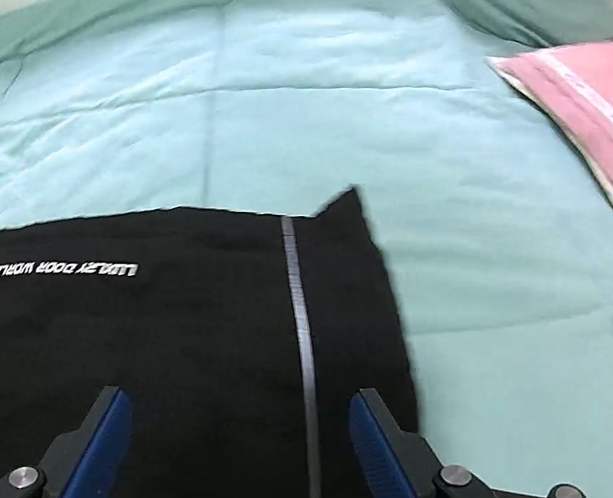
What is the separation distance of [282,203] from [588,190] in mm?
388

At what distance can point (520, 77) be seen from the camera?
1.573ft

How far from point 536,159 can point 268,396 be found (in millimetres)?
437

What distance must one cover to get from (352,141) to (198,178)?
0.18 meters

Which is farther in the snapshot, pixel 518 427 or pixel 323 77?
pixel 323 77

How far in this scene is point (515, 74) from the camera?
48.5cm

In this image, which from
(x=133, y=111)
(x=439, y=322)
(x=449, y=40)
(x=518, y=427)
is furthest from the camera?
(x=449, y=40)

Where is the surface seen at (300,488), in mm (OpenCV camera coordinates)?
(1, 136, 208)

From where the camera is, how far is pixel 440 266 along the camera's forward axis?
36.6 centimetres

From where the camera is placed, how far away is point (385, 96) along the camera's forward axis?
0.52 m

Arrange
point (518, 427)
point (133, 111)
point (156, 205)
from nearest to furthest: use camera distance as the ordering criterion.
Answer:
point (518, 427)
point (156, 205)
point (133, 111)

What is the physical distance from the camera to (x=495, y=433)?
10.89 inches

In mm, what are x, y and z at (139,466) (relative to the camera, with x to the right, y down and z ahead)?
(-95, 127, 203)

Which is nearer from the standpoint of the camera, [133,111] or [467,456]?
[467,456]

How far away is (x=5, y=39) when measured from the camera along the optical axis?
0.59m

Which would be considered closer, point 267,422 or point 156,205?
point 267,422

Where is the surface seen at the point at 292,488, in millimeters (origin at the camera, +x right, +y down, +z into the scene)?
(-4, 136, 207)

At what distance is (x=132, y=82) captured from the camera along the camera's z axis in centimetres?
53.1

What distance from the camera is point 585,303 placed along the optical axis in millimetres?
343

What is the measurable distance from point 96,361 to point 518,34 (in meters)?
0.74

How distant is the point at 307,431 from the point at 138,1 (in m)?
0.76

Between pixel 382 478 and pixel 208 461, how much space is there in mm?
160

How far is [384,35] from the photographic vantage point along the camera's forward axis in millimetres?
597
